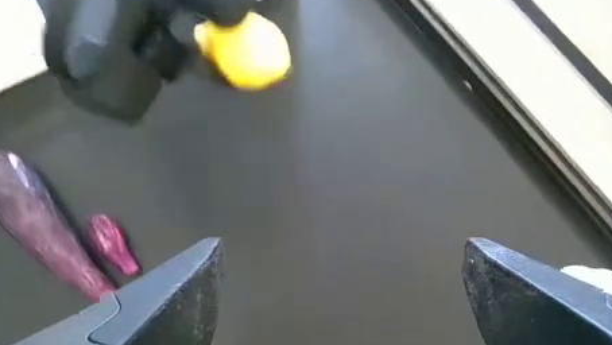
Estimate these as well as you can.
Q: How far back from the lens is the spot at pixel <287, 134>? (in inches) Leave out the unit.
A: 16.0
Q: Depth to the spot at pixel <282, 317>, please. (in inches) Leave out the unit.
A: 13.5
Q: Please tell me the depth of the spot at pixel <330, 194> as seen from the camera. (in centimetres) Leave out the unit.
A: 38.7
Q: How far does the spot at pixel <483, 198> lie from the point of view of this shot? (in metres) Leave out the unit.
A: 0.398
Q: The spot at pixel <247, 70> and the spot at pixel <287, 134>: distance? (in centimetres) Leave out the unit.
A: 9.3
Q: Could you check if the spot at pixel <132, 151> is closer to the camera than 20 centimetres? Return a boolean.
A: False
